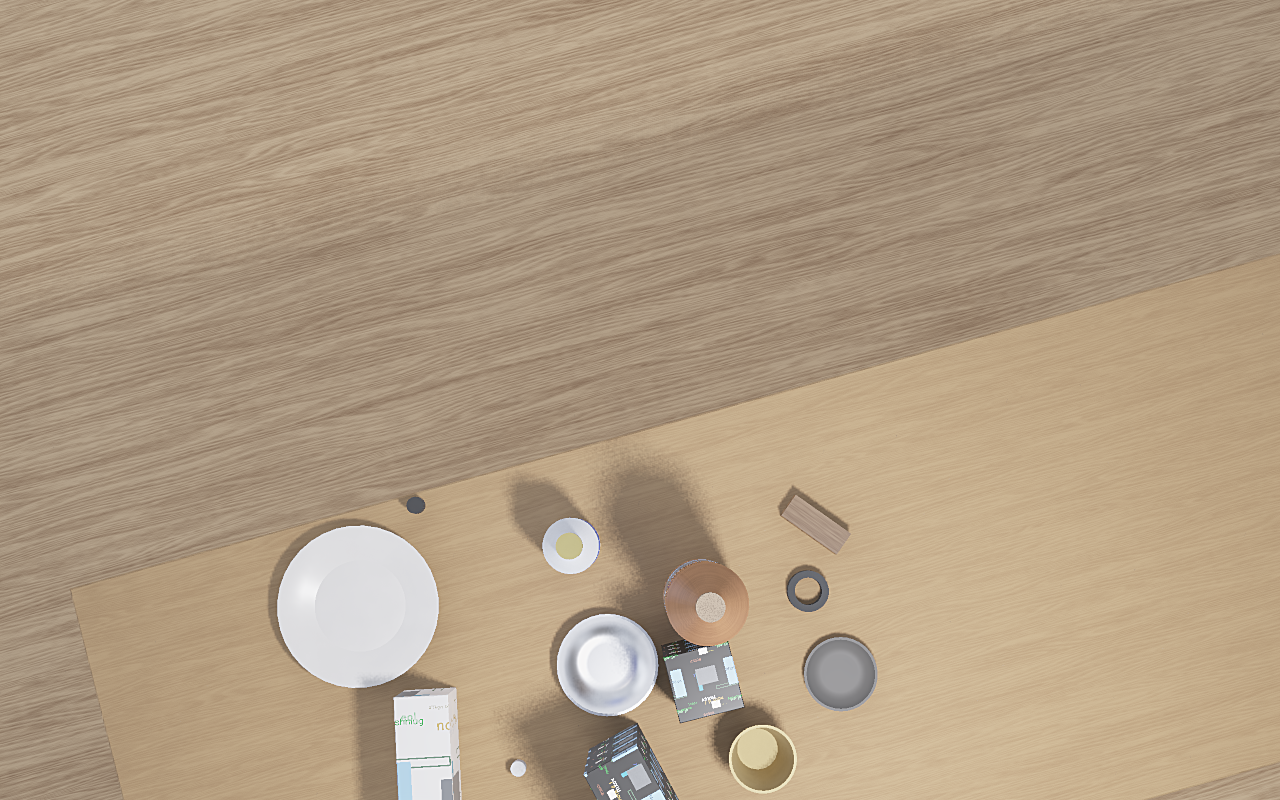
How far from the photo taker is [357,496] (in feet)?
10.111

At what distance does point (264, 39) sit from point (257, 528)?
852 millimetres

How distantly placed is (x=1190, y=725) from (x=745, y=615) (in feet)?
1.984

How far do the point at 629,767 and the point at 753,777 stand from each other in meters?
0.233

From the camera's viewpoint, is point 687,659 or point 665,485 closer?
point 687,659

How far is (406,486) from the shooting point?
3.083 m

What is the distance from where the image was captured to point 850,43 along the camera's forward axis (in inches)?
123.57

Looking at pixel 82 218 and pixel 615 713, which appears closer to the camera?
pixel 615 713

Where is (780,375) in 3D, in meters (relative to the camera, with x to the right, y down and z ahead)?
(0.242, -0.042, 3.097)

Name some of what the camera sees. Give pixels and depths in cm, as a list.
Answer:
- bowl (840,674): 211.9 cm
- cap (415,505): 211.4 cm

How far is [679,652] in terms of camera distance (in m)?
1.936

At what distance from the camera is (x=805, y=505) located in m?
2.111

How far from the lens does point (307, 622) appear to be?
6.950 ft

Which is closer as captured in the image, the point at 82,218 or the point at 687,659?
the point at 687,659

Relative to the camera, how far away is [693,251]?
311.2 cm

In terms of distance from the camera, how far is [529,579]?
2.131m

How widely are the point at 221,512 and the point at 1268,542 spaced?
174.3 centimetres

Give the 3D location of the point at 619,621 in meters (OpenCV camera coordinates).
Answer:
(-0.024, 0.260, 2.109)
